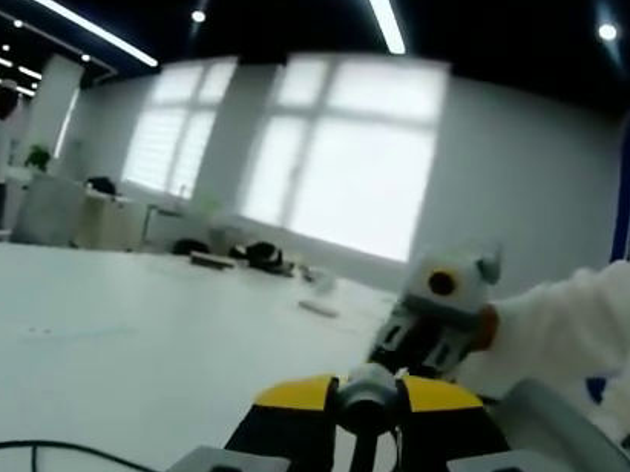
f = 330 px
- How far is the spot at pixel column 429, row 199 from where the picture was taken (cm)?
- Approximately 235.2 centimetres.
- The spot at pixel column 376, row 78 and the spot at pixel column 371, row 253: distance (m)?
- Approximately 1.531 metres.
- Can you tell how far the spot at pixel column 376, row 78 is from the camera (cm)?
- Approximately 259.4 centimetres.
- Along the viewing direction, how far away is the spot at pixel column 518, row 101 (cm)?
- Looks like 208.9 centimetres.
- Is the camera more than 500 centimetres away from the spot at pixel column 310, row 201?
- No
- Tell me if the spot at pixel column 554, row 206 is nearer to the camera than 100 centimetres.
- No
